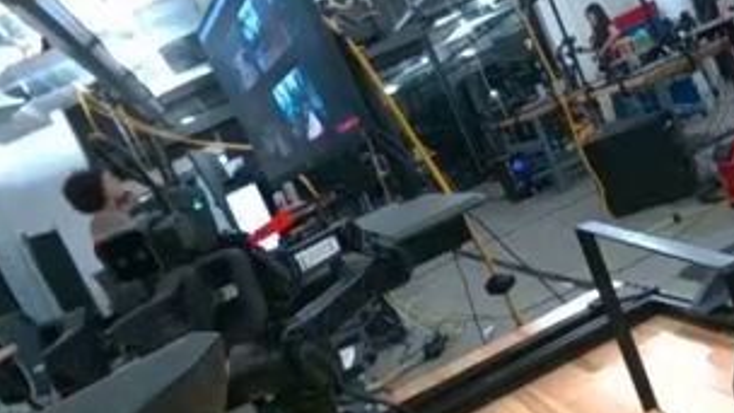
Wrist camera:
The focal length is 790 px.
Given pixel x=575, y=8 and pixel x=184, y=392, return the one closer to the camera.
a) pixel x=575, y=8 b) pixel x=184, y=392

b) pixel x=184, y=392

Say the depth of pixel x=175, y=22.
a) 16.0 ft b) 22.4 ft

a) 16.0 ft

Give me the range from the camera to pixel x=8, y=336.
a) 21.8 ft b) 7.6 ft c) 37.1 ft d) 12.8 ft

d) 12.8 ft

How far into the scene is pixel x=445, y=278, counting from the camera?
a) 9.2 ft b) 13.0 ft c) 6.4 ft d) 18.5 ft

b) 13.0 ft

How much distance lies between pixel x=445, y=278 and pixel x=13, y=37, point to point?
a) 18.4 ft b) 9.0 ft

b) 9.0 ft

Less than 33 ft from the camera: is that where pixel x=653, y=51 is?
a) No b) Yes

b) Yes

